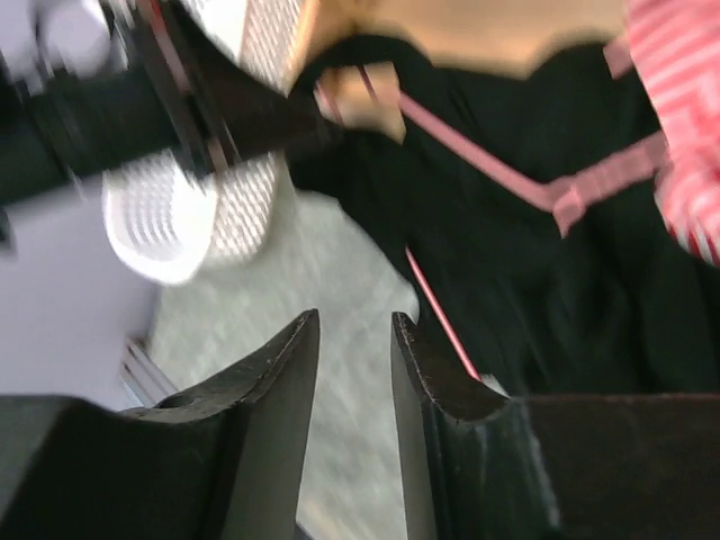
[request] Seen through the back of a slide of this image, which side holds the black cloth seen at x=605, y=309, right or left?
[reply] left
[request] Would the centre of the photo get closer to the striped fabric seen at x=671, y=38 if the striped fabric seen at x=671, y=38 were nudged slightly leftward?
[reply] yes
